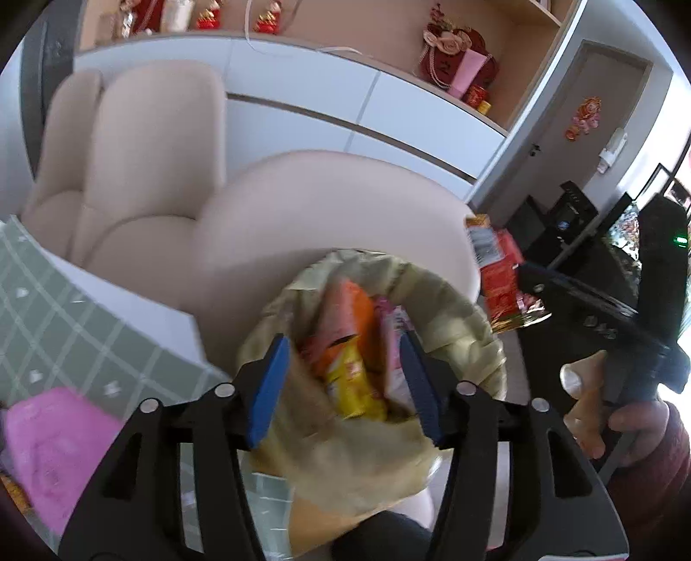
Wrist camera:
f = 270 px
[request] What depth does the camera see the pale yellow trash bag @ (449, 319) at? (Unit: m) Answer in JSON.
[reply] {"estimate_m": 0.286}
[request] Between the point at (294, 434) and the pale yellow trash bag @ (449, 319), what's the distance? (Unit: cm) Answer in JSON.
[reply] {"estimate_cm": 20.8}
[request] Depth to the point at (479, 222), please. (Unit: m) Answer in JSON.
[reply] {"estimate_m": 0.182}
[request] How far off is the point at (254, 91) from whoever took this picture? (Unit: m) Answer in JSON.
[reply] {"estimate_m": 0.585}
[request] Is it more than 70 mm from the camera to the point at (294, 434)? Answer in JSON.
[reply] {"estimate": true}
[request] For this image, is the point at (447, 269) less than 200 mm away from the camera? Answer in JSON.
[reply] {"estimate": false}
